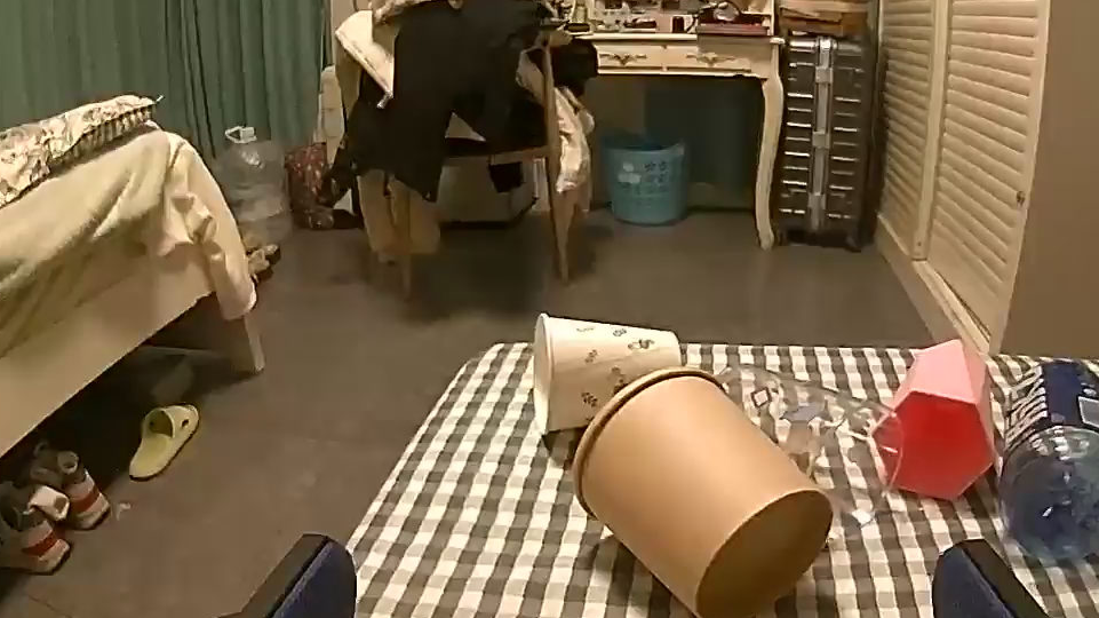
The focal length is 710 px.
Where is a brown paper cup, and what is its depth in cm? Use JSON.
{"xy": [671, 466], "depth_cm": 28.3}
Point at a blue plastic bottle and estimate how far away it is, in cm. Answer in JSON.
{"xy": [1059, 466], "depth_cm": 29.8}
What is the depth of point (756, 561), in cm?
27.4
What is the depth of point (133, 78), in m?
2.519
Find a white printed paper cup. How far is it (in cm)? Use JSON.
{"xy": [583, 362], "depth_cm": 40.2}
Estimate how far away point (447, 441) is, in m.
0.420
